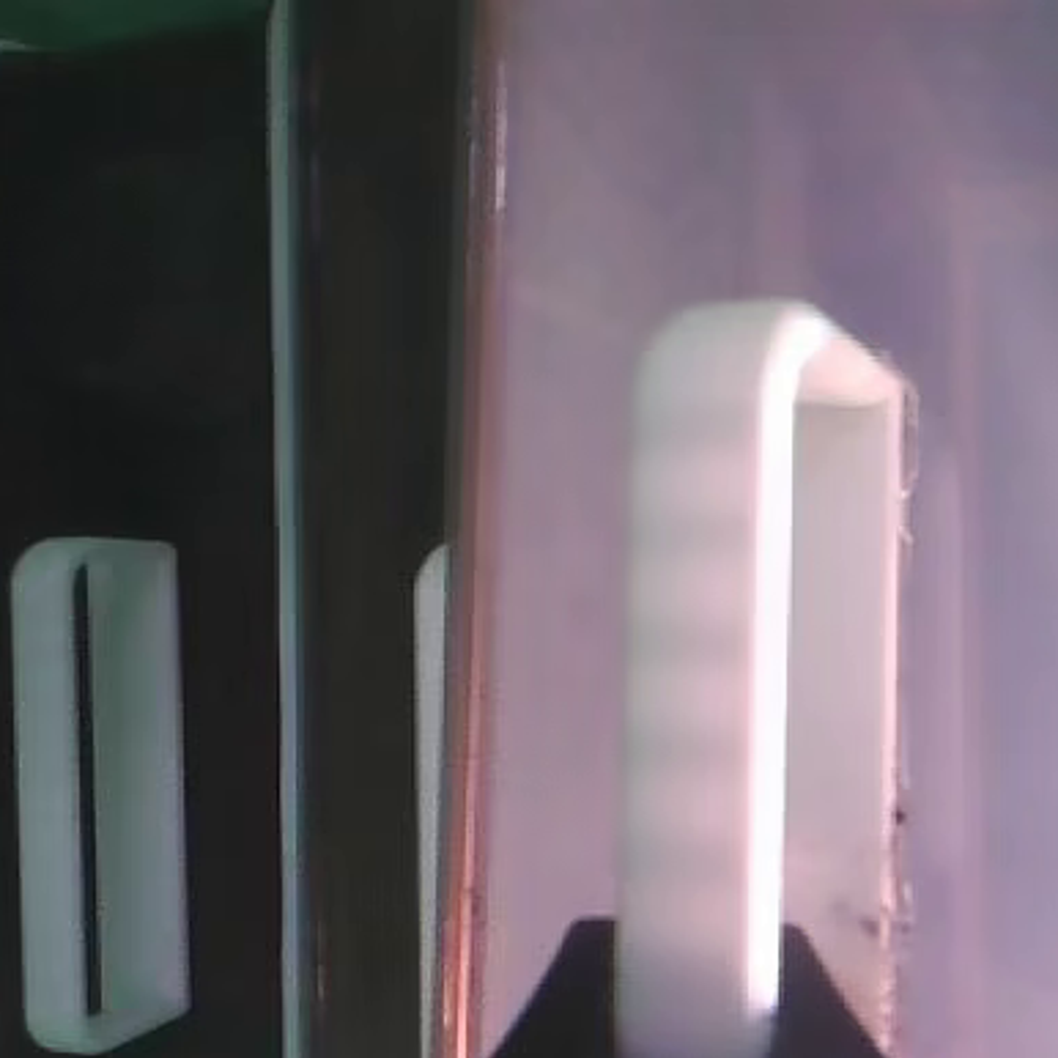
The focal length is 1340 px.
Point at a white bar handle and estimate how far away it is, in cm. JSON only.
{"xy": [130, 576], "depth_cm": 25.8}
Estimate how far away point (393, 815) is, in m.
0.245
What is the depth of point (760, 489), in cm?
9.3
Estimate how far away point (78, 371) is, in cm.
27.8
